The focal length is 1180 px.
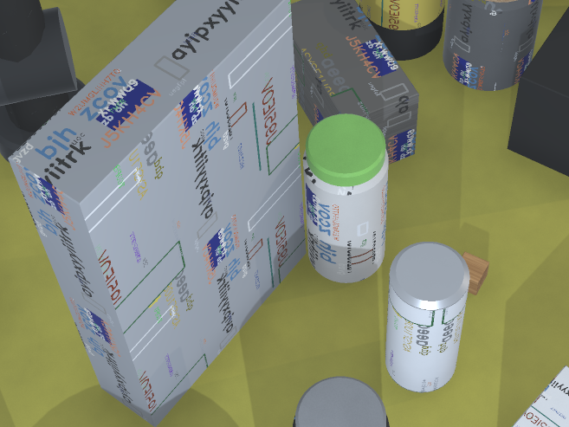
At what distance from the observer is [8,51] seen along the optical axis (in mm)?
914

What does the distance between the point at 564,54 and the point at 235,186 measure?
0.316m

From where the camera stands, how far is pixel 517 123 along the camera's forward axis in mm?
971

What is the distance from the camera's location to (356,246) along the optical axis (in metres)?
0.889

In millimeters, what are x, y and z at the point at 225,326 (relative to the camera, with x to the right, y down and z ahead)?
(-44, 85, 891)

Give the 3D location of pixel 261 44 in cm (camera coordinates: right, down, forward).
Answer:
(-1.4, -10.2, 71.3)

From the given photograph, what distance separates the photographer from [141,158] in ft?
2.173

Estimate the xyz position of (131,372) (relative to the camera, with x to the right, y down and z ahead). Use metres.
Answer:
(-0.105, 0.109, 0.808)

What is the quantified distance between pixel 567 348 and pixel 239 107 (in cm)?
33.9

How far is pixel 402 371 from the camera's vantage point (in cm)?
86.1

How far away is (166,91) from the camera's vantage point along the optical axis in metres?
0.673

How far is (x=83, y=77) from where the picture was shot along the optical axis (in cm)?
107.2

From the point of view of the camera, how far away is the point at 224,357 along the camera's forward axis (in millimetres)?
907

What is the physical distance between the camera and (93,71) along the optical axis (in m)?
1.076

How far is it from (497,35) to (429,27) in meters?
0.083

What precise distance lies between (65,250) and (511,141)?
43.8 centimetres
